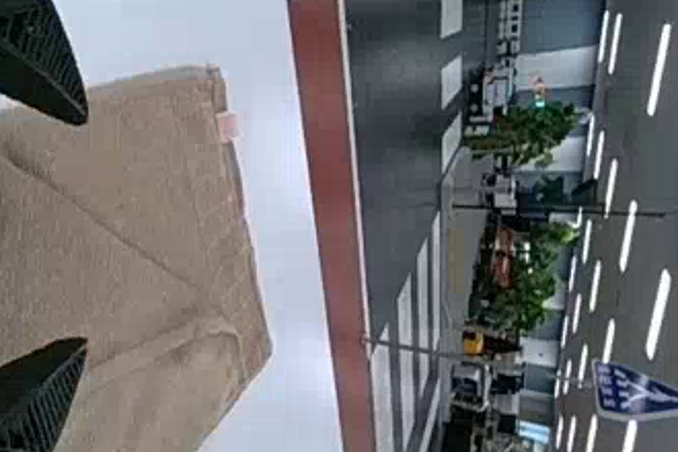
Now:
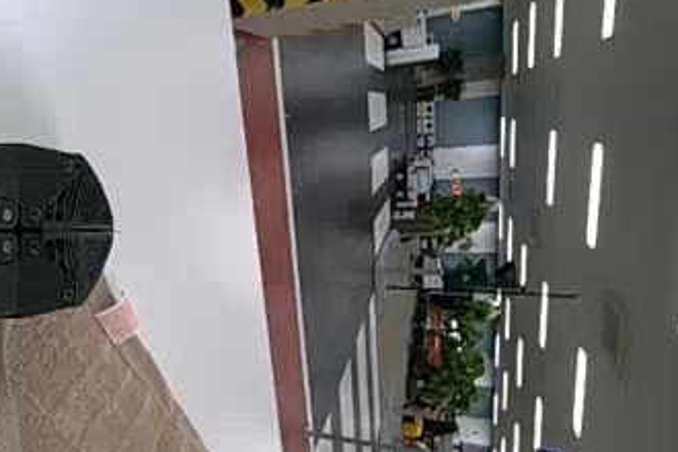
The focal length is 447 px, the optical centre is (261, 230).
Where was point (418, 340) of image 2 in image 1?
[485, 260]
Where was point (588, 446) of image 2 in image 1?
[660, 368]
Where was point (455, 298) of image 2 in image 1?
[529, 220]
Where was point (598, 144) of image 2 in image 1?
out of view
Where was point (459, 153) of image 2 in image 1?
[547, 59]
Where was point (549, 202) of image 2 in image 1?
[651, 111]
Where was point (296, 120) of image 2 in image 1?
[359, 29]
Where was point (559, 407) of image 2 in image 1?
[634, 330]
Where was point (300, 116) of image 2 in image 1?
[363, 24]
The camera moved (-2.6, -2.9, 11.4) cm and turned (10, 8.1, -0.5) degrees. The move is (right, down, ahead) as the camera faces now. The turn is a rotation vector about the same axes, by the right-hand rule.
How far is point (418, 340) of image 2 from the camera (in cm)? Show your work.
Match in image 1: (485, 260)
Lens distortion: small
Corrected for the turn = (485, 260) rotated by (-10, -8.1, 0.5) degrees = (415, 338)
Disparity in x = 415 - 418 = -3 px, too small to triangulate
Depth ≈ 980.4 cm
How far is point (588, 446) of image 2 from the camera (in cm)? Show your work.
Match in image 1: (660, 368)
Lens distortion: small
Corrected for the turn = (660, 368) rotated by (-10, -8.1, 0.5) degrees = (579, 442)
Disparity in x = 579 - 588 = -9 px, too small to triangulate
Depth ≈ 529.5 cm
